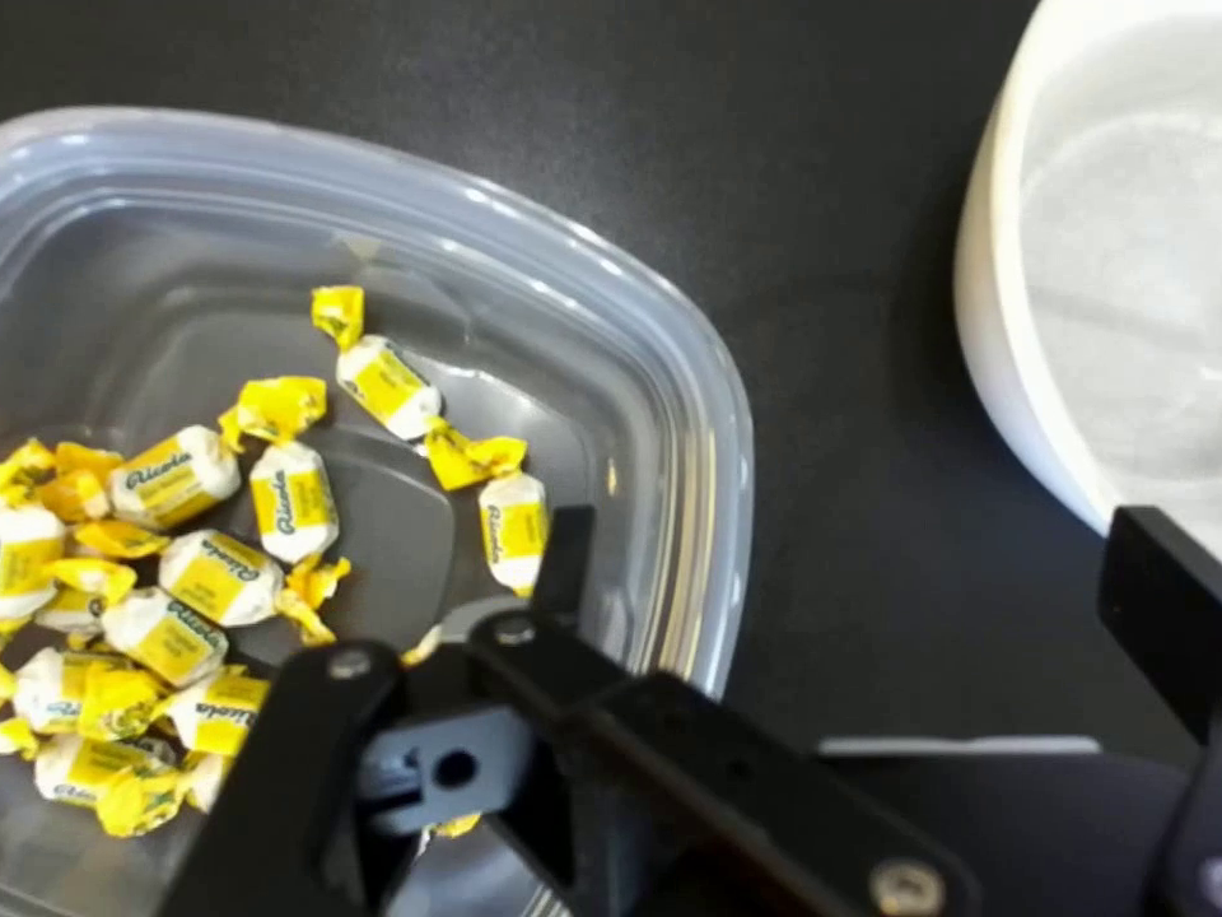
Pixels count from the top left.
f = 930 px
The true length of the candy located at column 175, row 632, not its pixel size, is 2.7 cm.
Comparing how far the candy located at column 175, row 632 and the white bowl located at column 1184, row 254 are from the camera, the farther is the white bowl.
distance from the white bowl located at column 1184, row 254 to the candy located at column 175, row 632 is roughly 26.7 cm
